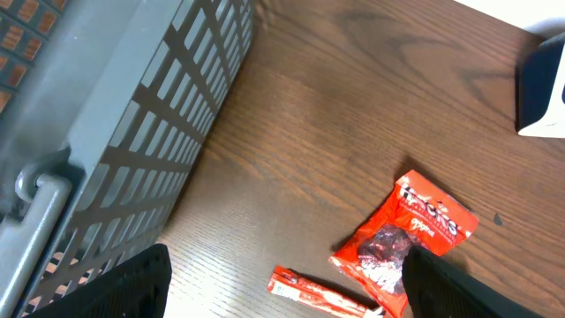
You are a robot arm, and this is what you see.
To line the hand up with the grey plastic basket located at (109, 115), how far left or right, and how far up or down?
Left: 7.2 cm, up: 3.6 cm.
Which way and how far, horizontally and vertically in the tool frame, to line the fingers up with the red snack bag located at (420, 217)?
Right: 16.6 cm, down: 14.5 cm.
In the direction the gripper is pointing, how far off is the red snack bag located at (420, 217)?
Roughly 21.1 cm.
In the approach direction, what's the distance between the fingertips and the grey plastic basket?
Roughly 4.4 cm.
